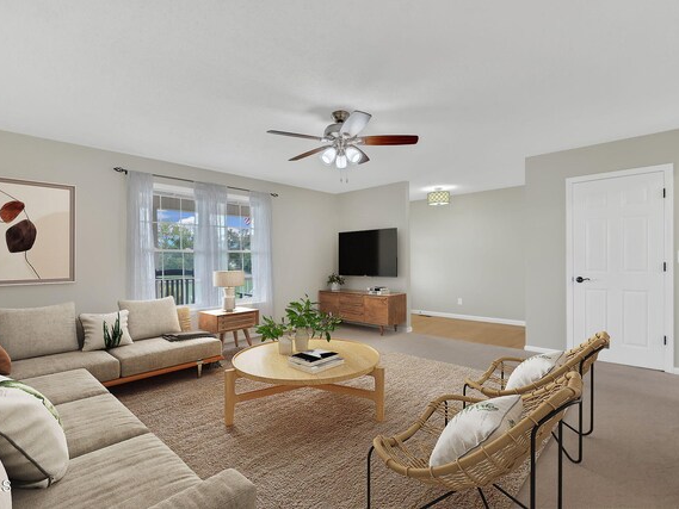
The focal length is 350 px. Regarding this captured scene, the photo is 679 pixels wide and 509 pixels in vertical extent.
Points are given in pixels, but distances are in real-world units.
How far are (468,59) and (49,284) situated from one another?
4377mm

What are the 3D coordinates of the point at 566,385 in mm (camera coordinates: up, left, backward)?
(-542, -934, -1480)

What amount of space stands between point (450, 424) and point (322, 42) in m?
2.14

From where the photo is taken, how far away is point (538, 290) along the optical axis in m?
4.51

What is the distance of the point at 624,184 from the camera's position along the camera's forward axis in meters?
3.95

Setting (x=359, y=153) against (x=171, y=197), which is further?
(x=171, y=197)

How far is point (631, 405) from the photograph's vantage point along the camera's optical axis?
2.96 metres

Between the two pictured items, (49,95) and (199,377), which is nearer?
(49,95)

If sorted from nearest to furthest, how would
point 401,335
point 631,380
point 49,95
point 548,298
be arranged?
point 49,95 → point 631,380 → point 548,298 → point 401,335

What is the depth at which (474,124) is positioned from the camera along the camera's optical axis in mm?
3442

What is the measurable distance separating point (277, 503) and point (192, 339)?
7.53ft

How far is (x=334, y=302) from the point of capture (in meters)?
6.25

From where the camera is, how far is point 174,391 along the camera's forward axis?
10.4ft

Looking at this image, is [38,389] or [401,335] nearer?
[38,389]

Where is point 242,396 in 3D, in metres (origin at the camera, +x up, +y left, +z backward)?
(-1.07, 0.73, -2.64)

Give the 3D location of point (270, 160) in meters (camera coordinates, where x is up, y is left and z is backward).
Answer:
(1.22, 0.90, -4.55)

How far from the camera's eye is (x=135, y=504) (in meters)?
1.16

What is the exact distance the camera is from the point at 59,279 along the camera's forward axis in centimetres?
365

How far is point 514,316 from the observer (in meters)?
6.56

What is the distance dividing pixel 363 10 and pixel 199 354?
326 centimetres

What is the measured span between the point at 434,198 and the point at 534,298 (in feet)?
8.07

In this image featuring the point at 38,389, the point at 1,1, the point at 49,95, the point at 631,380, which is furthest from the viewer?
the point at 631,380

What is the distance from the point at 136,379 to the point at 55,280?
1495 mm
